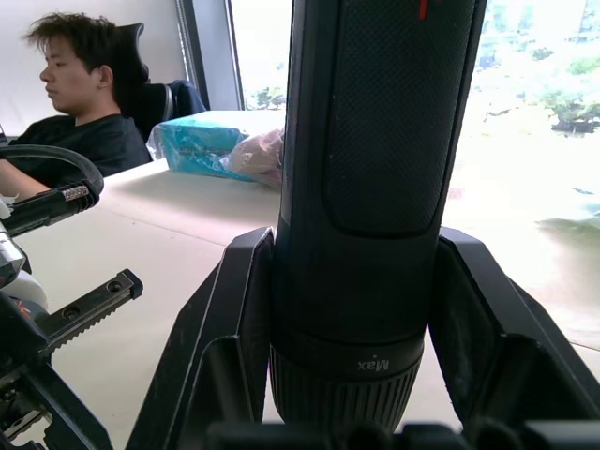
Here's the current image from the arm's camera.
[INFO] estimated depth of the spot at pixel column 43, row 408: 13.0cm.
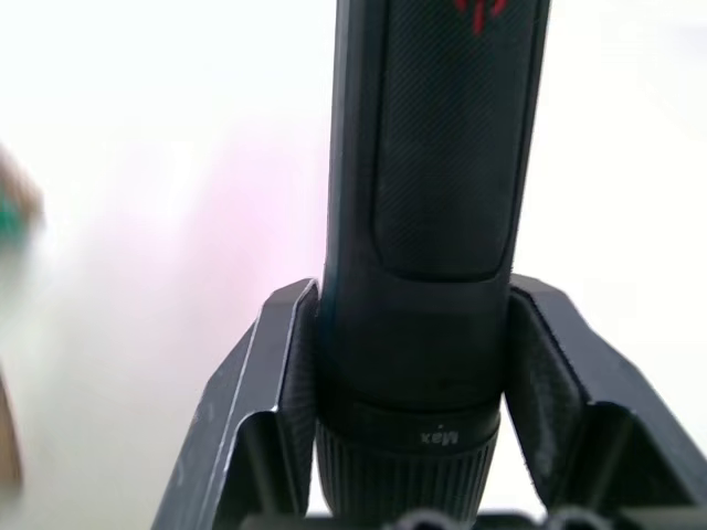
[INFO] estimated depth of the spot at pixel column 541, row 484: 6.7cm.
